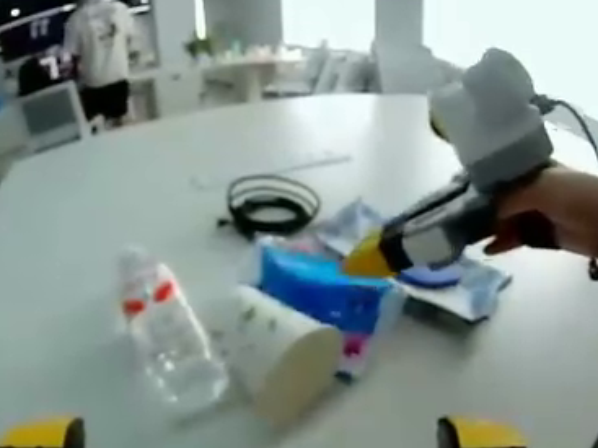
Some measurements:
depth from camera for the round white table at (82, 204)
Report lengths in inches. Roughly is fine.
19 inches.
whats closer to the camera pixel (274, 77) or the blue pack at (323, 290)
The blue pack at (323, 290).
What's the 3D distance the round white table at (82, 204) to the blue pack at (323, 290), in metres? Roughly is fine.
0.44 metres.
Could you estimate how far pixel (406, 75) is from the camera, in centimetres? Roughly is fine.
151 centimetres.
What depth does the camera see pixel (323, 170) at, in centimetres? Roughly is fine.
58 centimetres.
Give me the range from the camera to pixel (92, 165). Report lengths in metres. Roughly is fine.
0.65 metres.
